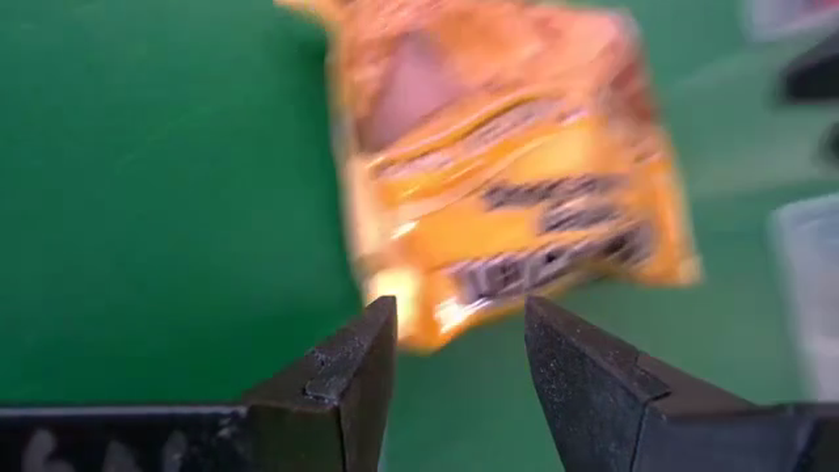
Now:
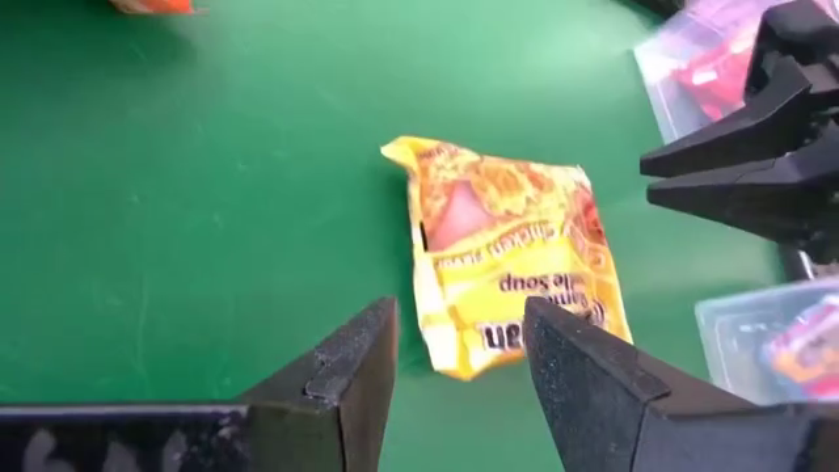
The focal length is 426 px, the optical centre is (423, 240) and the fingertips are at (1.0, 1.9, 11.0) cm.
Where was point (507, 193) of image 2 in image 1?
[492, 49]
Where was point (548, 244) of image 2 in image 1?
[563, 132]
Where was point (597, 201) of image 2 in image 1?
[650, 60]
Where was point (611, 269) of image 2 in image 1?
[670, 162]
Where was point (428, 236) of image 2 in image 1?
[362, 128]
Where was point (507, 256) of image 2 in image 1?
[494, 154]
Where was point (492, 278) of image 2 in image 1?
[470, 191]
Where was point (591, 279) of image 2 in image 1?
[637, 181]
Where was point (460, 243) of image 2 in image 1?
[415, 136]
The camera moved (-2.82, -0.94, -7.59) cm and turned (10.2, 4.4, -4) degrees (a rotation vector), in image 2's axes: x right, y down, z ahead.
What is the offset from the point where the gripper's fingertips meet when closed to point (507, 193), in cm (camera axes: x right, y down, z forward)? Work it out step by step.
Match in image 1: (492, 49)
Lens distortion: small
Corrected for the turn = (492, 49) rotated by (-10.2, -4.4, 4) degrees = (465, 139)
Disparity in y = 139 - 193 = -54 px
Pixels from centre = 139 - 240 = -101 px
Depth = (focal length · move down - pixels from centre · move ahead) / disparity = (426 · (-0.94) - (-101) · (-7.59)) / (-54) = (-400.44 - 766.59) / (-54) = -1167.03 / (-54) = 21.6 cm
Right of the camera = (x - centre x) · depth / focal length = (507 - 423) · 21.6 / 426 = 4.3 cm
Down from the camera = (y - centre y) · depth / focal length = (193 - 240) · 21.6 / 426 = -2.4 cm
Offset = (right, down, depth) - fingertips = (4.3, -2.4, 21.6) - (1.0, 1.9, 11.0) = (3.3, -4.3, 10.6) cm
Between the fingers? no
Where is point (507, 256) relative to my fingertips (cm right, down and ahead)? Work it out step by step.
Match in image 1: (494, 154)
Lens distortion: small
Corrected for the turn = (494, 154) rotated by (-10.2, -4.4, 4) degrees = (463, 235)
Disparity in x = 463 - 507 = -44 px
Pixels from centre = 463 - 423 = 40 px
Depth = (focal length · move right - pixels from centre · move ahead) / disparity = (426 · (-2.82) - 40 · (-7.59)) / (-44) = (-1201.32 - (-303.6)) / (-44) = -897.72 / (-44) = 20.4 cm
Right of the camera = (x - centre x) · depth / focal length = (507 - 423) · 20.4 / 426 = 4.0 cm
Down from the camera = (y - centre y) · depth / focal length = (256 - 240) · 20.4 / 426 = 0.8 cm
Offset = (right, down, depth) - fingertips = (4.0, 0.8, 20.4) - (1.0, 1.9, 11.0) = (3.0, -1.1, 9.4) cm
Between the fingers? no
